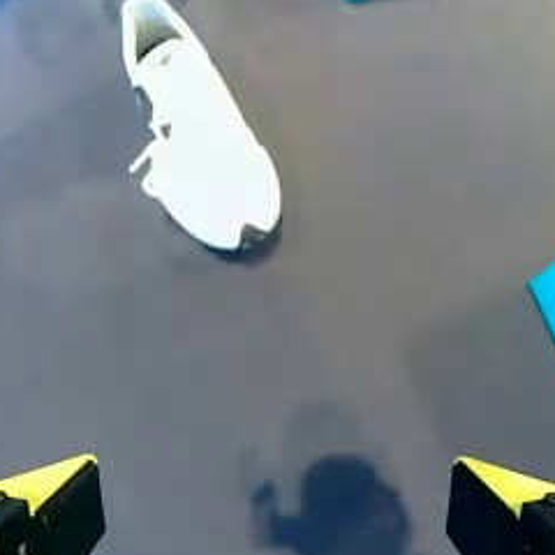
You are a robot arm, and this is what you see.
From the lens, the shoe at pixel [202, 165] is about 40.8 cm away.
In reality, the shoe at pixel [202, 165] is 9.1 cm wide.
